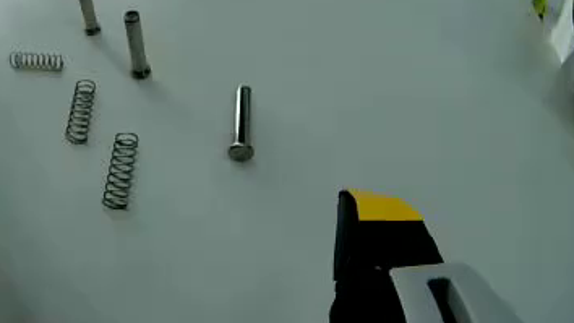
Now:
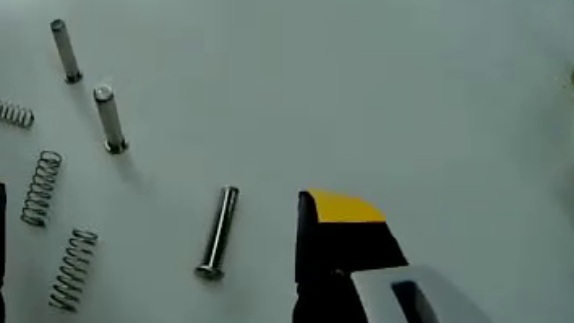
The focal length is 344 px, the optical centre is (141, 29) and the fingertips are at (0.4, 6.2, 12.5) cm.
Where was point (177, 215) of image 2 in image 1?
[203, 116]
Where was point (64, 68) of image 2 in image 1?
[84, 22]
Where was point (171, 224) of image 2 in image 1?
[198, 123]
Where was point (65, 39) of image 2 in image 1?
out of view
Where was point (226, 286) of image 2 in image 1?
[255, 162]
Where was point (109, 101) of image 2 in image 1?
[136, 24]
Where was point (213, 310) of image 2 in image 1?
[247, 182]
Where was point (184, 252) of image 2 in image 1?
[214, 141]
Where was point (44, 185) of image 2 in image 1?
[81, 112]
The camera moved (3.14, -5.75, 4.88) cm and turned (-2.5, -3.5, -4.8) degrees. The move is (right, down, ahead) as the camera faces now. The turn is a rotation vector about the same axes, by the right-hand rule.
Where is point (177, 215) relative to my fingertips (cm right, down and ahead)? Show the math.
Same point in image 1: (203, 116)
Lens distortion: too large to triangulate
Depth ≈ 18.8 cm
Right of the camera ≈ 2.2 cm
Down from the camera ≈ 11.4 cm
From the fingertips = (right, down, depth) - fingertips = (2.2, 11.4, 18.8) - (0.4, 6.2, 12.5) = (1.8, 5.2, 6.3) cm
Between the fingers? no
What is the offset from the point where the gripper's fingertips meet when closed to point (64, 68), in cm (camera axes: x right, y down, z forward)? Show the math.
Same point in image 1: (84, 22)
Lens distortion: small
With the camera's turn undone = (84, 22) rotated by (2.5, 3.5, 4.8) degrees = (107, 3)
Disparity in y = 3 - 68 = -65 px
Pixels from centre = 3 - 29 = -26 px
Depth = (focal length * move down - pixels from centre * move ahead) / disparity = (344 * (-5.75) - (-26) * 4.88) / (-65) = (-1978 - (-126.88)) / (-65) = -1851.12 / (-65) = 28.5 cm
Right of the camera ≈ -6.5 cm
Down from the camera ≈ 3.4 cm
From the fingertips = (right, down, depth) - fingertips = (-6.5, 3.4, 28.5) - (0.4, 6.2, 12.5) = (-6.9, -2.8, 16.0) cm
Between the fingers? no
